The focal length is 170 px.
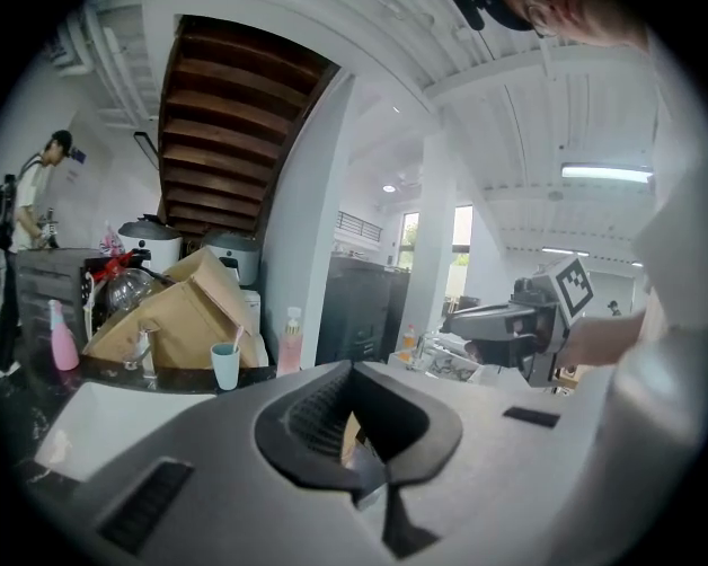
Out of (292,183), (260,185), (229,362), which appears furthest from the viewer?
(260,185)

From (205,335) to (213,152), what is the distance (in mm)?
1914

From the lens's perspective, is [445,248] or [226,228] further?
[226,228]

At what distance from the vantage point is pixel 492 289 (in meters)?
4.32

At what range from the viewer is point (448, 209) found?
1.21 meters

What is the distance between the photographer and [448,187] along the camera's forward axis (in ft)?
3.89

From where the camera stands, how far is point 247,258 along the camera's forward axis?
133.3cm

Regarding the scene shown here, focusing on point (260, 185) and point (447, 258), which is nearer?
point (447, 258)

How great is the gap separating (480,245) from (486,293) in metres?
1.55

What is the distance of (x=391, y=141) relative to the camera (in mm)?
1700

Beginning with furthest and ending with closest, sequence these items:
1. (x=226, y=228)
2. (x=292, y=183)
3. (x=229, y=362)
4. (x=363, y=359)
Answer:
(x=226, y=228) > (x=292, y=183) > (x=363, y=359) > (x=229, y=362)

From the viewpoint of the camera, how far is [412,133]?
1485mm

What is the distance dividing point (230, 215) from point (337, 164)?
1930 mm

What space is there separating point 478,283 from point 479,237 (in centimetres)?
149.6

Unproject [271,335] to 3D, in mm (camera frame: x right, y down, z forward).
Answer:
(-786, 501, 1483)

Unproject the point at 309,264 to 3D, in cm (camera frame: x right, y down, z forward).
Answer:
(-23.3, -9.7, 86.6)

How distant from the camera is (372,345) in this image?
4.105ft

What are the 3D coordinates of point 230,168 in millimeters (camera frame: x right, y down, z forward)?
(-1265, -1174, 1307)

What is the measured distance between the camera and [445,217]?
118.8cm

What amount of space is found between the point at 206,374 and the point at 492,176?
3.37 meters

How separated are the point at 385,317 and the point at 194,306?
4.006ft

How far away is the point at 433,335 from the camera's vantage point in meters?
1.12

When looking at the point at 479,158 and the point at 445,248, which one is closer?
the point at 445,248
